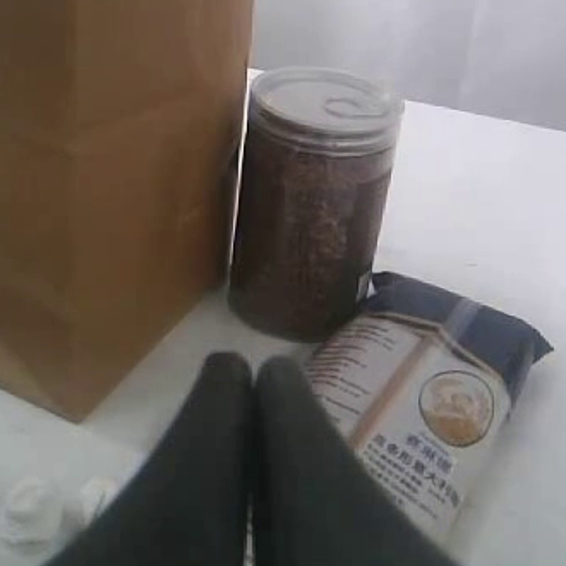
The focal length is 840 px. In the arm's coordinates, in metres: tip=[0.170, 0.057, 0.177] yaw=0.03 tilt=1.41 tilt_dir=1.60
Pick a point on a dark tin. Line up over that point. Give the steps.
Dark tin: pixel (313, 204)
Where the gripper would land: below the picture
Offset right in the picture ~ 0.036 m
Offset up in the picture ~ 0.252 m
Picture right, in the arm's axes = (cos(yaw), sin(yaw)) = (cos(0.03), sin(0.03)) = (1.000, 0.030)
Picture up, in the arm's axes = (-sin(yaw), cos(yaw)) = (-0.030, 1.000)
Move = offset right * picture right + offset up * picture up = 0.036 * (1.000, 0.030) + 0.252 * (-0.030, 1.000) = (0.028, 0.253) m
Goal = tip + move = (0.170, 0.057) + (0.028, 0.253) = (0.198, 0.310) m
Length of the move = sqrt(0.028**2 + 0.253**2) = 0.255 m
Lined up before moving (within 0.02 m)? 0.255 >= 0.02, so no
